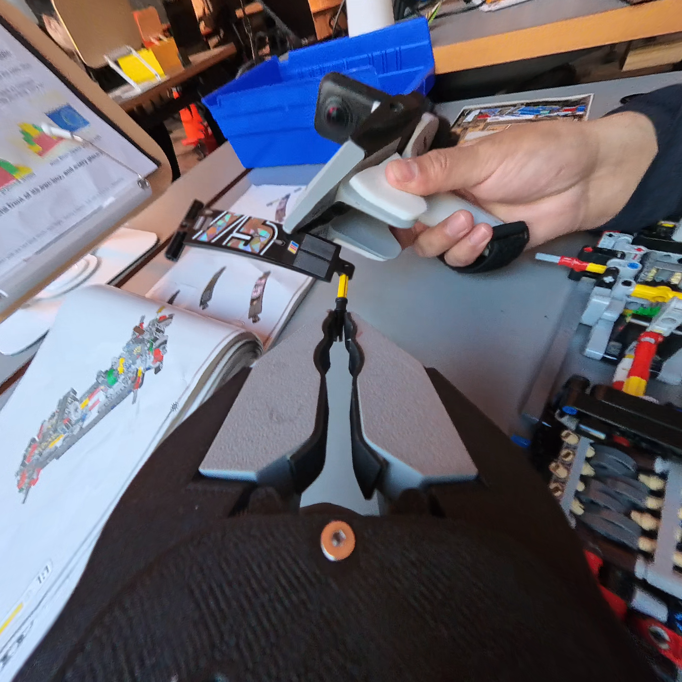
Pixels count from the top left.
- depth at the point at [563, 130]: 161 mm
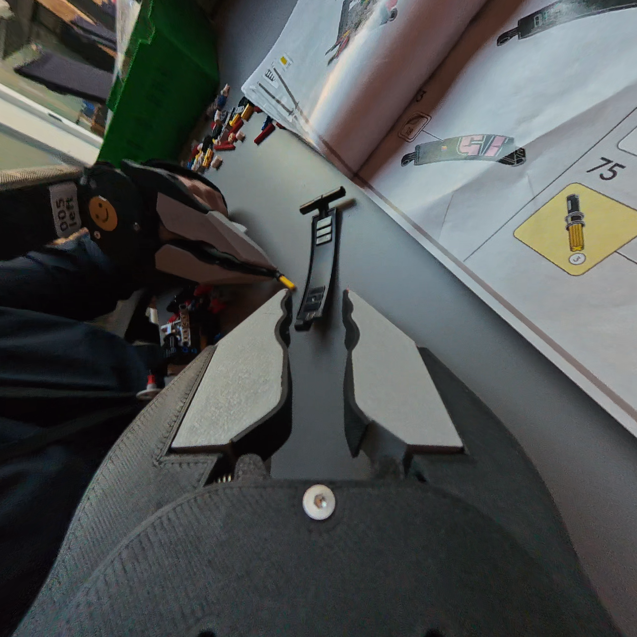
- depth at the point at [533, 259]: 109 mm
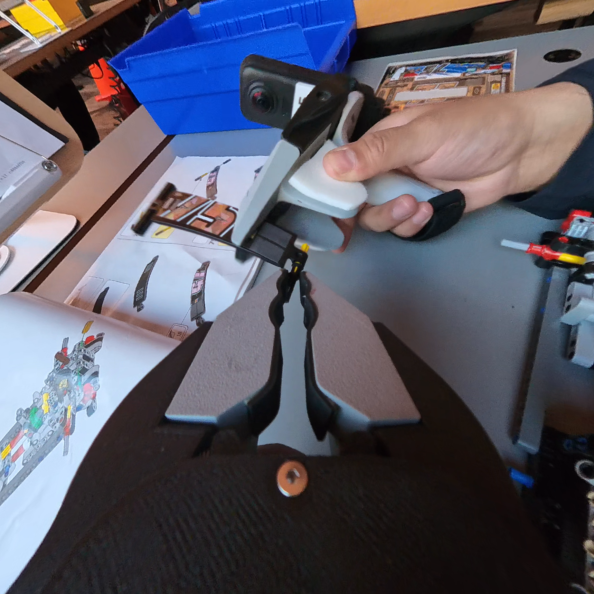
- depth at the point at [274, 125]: 233 mm
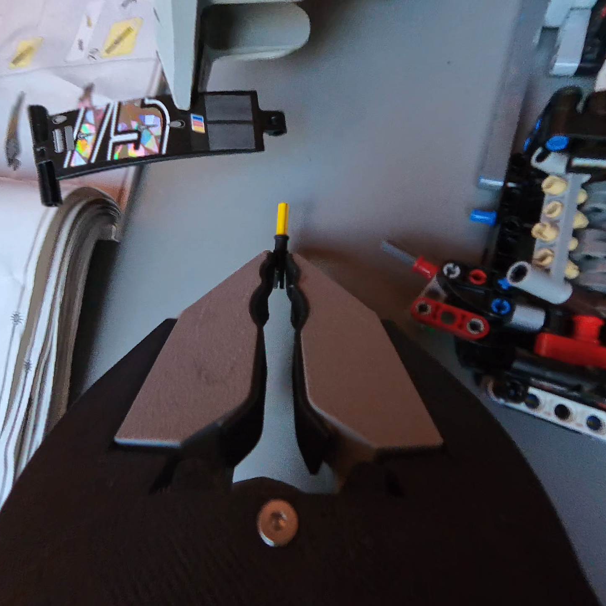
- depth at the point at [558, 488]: 122 mm
